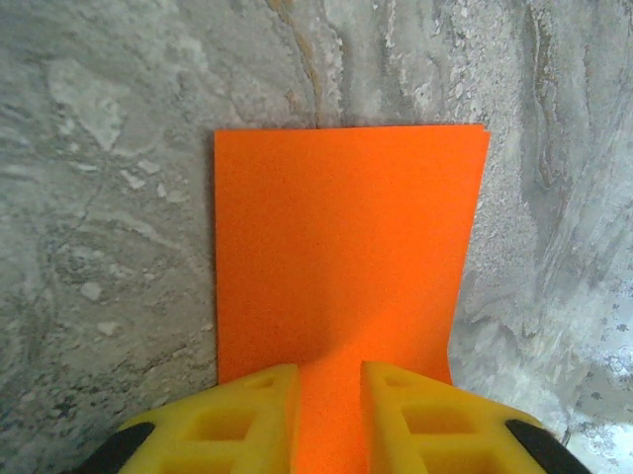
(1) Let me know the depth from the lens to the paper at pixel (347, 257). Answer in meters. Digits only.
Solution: 0.093
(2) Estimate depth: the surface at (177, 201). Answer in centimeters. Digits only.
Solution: 6.1
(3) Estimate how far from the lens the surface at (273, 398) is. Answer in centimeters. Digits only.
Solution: 7.1
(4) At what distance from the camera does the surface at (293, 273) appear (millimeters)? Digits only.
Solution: 82
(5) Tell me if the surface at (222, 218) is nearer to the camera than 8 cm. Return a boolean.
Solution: True
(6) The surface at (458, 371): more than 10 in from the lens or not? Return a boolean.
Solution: False
